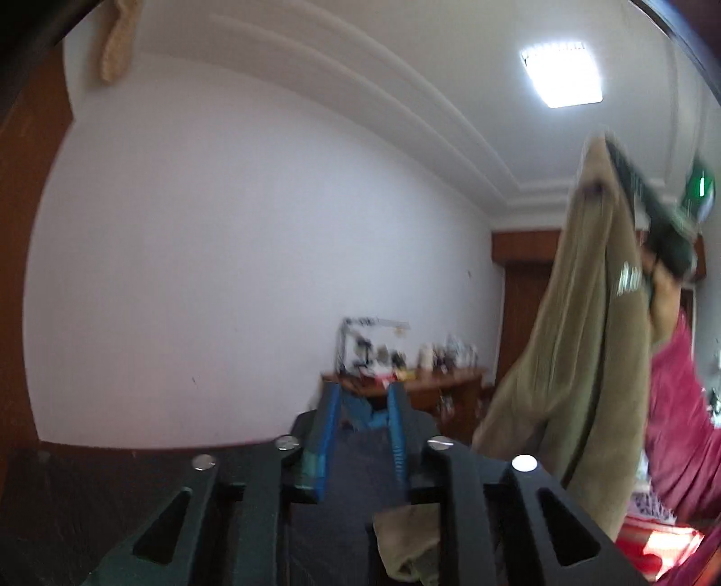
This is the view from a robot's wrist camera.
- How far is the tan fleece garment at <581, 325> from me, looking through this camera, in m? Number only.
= 0.13
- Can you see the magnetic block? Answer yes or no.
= No.
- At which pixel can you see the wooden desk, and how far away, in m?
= <433, 383>, 2.20 m
